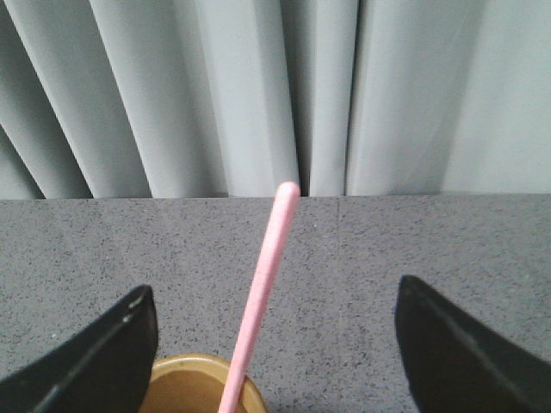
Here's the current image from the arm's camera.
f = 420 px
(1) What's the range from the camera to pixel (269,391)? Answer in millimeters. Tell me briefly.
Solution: Roughly 317 millimeters from the viewpoint.
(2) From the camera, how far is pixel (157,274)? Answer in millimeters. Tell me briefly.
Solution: Roughly 424 millimeters.
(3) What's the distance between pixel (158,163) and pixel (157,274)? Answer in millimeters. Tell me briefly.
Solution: About 141 millimeters apart.
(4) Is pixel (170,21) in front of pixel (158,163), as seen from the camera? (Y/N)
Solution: Y.
